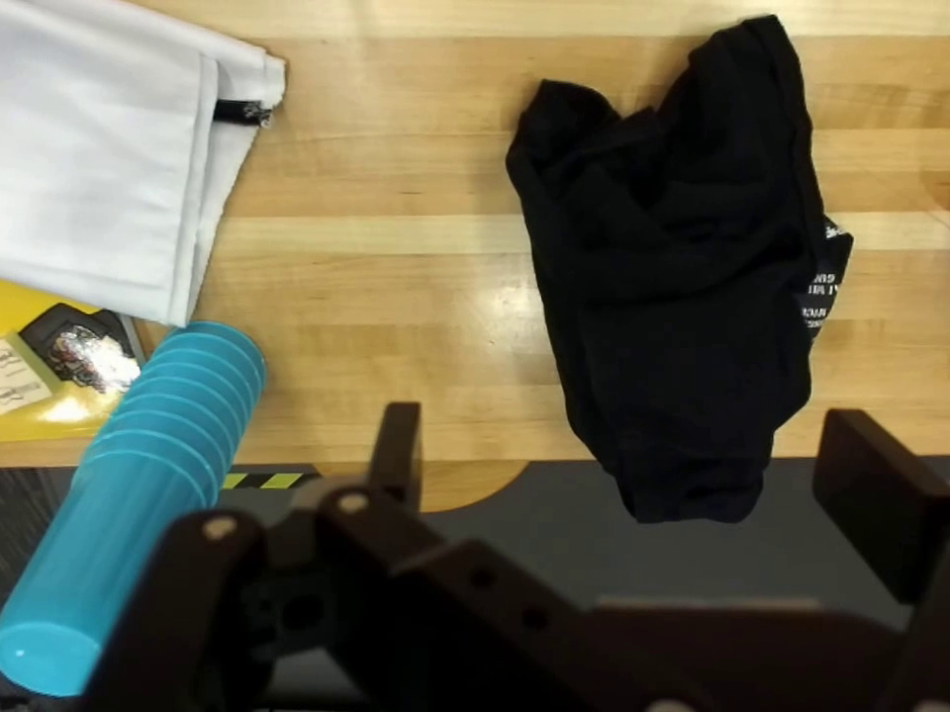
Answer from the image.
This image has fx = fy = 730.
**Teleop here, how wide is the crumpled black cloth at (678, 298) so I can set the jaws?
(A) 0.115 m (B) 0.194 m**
(B) 0.194 m

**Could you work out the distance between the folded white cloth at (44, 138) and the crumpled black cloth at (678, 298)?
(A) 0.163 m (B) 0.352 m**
(B) 0.352 m

